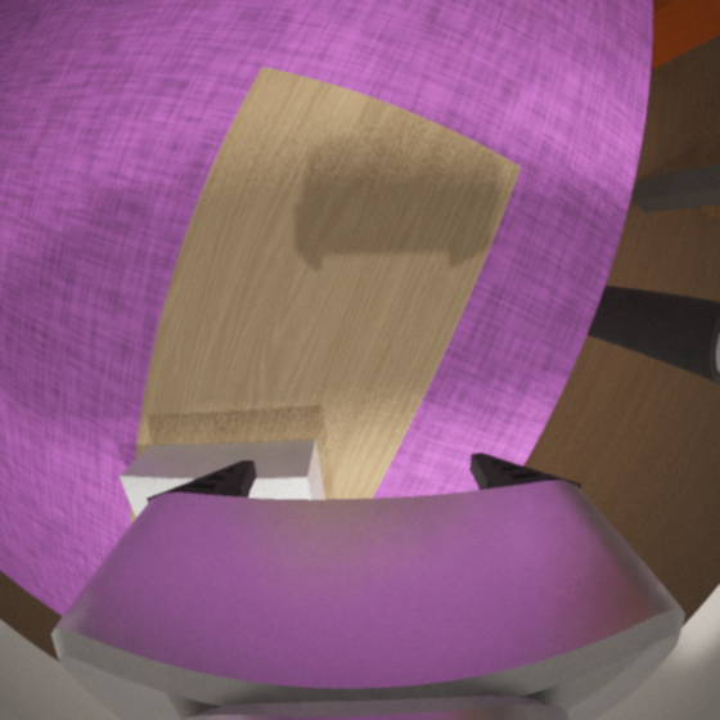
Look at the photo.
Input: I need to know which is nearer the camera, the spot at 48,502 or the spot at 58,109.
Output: the spot at 58,109
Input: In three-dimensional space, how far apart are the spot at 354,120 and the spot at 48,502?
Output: 51.0 cm
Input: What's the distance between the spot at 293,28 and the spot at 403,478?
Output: 37.7 cm
